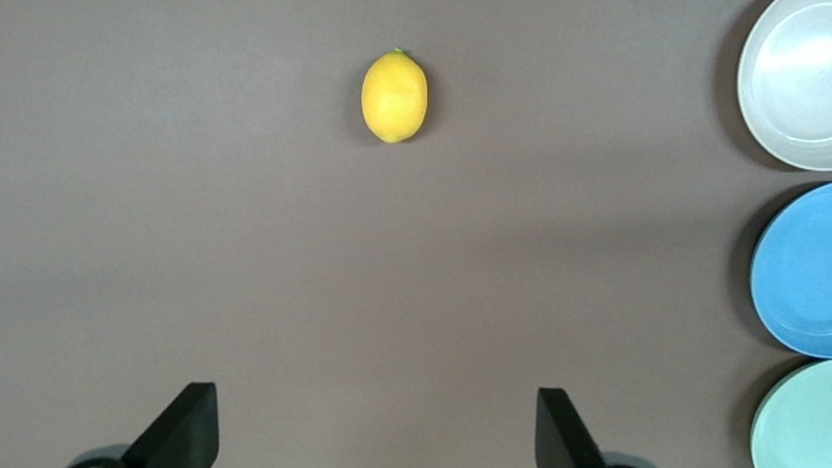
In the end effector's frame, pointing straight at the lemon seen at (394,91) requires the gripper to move up.
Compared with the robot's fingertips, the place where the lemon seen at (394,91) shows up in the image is higher.
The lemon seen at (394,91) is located 0.40 m from the end effector's fingertips.
